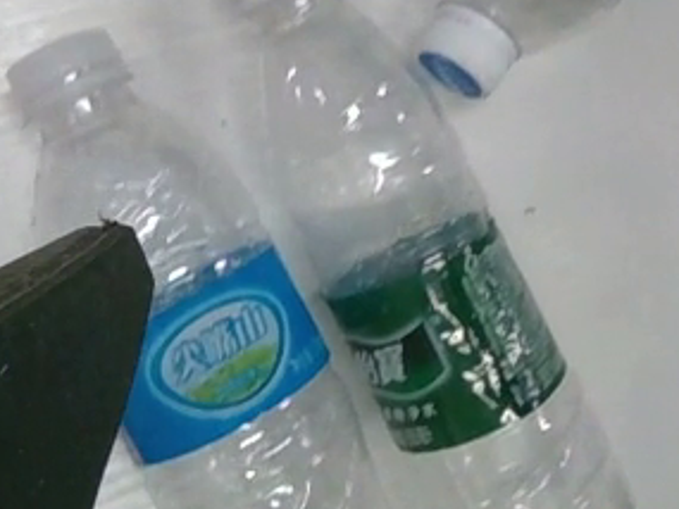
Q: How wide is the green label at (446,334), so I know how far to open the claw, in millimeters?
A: That'd be about 56 millimeters.
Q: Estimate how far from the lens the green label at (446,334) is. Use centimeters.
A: Around 31.2 centimeters.
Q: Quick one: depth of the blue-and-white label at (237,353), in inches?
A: Estimated at 11.1 inches.
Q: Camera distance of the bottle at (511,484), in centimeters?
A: The bottle at (511,484) sits about 31.5 centimeters away.
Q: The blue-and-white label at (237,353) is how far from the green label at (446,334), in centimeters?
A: approx 6.4 centimeters
